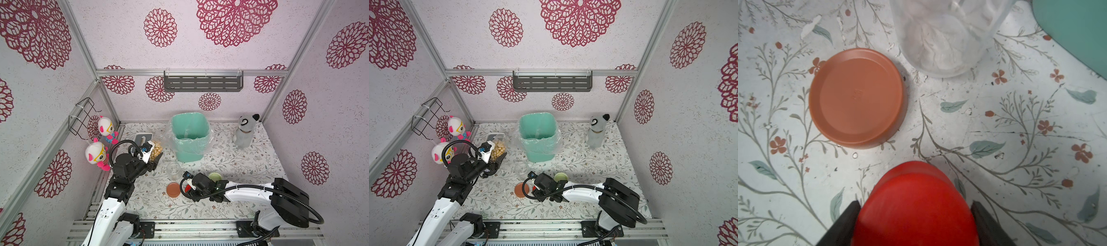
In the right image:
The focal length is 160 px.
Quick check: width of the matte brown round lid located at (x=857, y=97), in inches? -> About 3.2 in
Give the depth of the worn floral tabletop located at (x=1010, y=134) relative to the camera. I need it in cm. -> About 14.5 cm
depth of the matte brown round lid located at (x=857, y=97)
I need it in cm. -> About 13.5 cm
